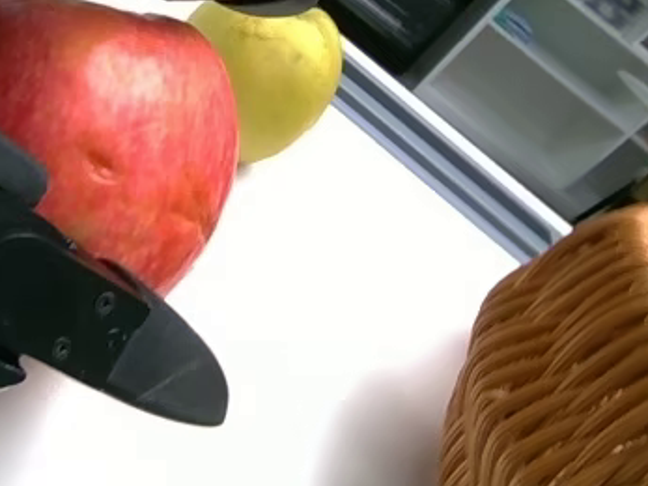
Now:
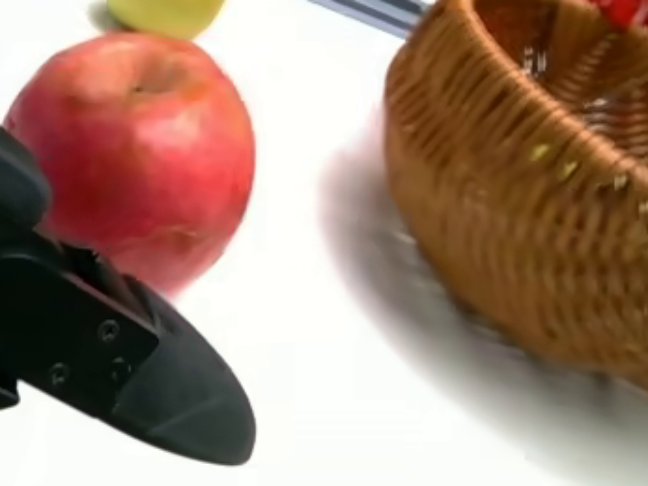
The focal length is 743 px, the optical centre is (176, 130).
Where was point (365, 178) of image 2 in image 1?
[411, 437]
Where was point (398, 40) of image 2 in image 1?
[514, 259]
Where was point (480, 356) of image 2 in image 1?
out of view
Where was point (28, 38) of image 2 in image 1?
hidden
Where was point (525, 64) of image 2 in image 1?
out of view
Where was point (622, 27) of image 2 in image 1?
out of view
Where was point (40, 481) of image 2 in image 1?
out of view
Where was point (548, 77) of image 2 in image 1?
out of view
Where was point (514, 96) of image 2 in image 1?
out of view
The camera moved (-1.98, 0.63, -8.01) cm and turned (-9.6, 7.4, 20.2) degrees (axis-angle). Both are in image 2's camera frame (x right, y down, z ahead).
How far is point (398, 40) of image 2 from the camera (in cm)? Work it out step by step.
In image 1: (514, 259)
Lens distortion: small
Corrected for the turn = (514, 259) rotated by (9.6, -7.4, -20.2) degrees = (406, 31)
Shift in y = 31 - 40 = -9 px, too small to triangulate
Estimated depth ~ 47.5 cm
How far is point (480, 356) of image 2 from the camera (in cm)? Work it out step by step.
In image 1: out of view, so can't triangulate
Estimated depth ~ 24.6 cm
